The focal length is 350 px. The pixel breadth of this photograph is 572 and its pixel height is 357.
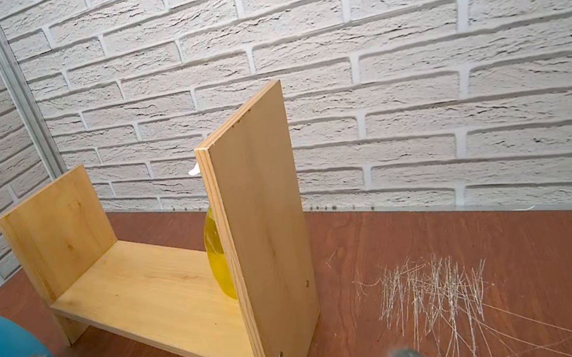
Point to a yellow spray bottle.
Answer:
(217, 255)

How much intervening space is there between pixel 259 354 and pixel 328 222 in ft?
1.182

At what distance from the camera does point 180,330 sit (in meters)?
0.404

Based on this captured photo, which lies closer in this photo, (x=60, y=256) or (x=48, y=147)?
(x=60, y=256)

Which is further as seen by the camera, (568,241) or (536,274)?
(568,241)

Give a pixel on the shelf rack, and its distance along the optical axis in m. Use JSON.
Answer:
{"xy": [152, 293], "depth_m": 0.466}

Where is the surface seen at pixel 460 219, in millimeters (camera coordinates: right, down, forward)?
(264, 59, 609)

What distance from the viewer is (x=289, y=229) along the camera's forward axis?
1.239ft

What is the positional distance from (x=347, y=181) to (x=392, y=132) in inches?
4.70

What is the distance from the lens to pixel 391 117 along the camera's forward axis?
62.8 cm

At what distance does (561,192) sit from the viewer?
0.619 metres

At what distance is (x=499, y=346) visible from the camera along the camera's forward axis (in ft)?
1.394

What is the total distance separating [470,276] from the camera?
510 mm

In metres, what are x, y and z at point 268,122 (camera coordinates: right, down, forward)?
(-0.018, -0.048, 0.324)

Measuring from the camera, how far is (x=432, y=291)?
496 millimetres

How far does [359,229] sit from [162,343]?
36.9cm

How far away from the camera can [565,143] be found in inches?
23.11

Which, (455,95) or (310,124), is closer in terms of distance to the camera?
(455,95)

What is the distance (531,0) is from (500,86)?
0.348 ft
